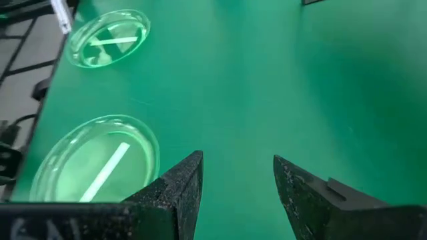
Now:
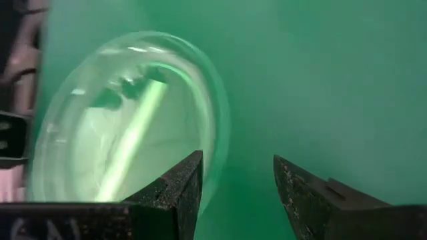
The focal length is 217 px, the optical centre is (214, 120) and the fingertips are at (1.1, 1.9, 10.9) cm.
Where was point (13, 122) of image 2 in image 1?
[13, 153]
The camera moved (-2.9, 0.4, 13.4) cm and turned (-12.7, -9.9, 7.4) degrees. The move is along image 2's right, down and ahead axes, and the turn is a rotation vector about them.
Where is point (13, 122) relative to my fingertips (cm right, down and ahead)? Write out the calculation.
In image 1: (13, 153)
Lens distortion: small
With the camera's turn undone = (13, 153) rotated by (12.7, 9.9, -7.4) degrees = (78, 123)
Parallax in x = 78 - 13 = 65 px
Pixels from centre = 78 - 214 = -136 px
Depth = (focal length * move right - pixels from centre * move ahead) / parallax = (217 * (-2.9) - (-136) * 13.4) / 65 = (-629.3 - (-1822.4)) / 65 = 1193.1 / 65 = 18.4 cm
Right of the camera ≈ -17.3 cm
Down from the camera ≈ 0.2 cm
From the fingertips = (right, down, depth) - fingertips = (-17.3, 0.2, 18.4) - (1.1, 1.9, 10.9) = (-18.4, -1.7, 7.5) cm
Between the fingers? no
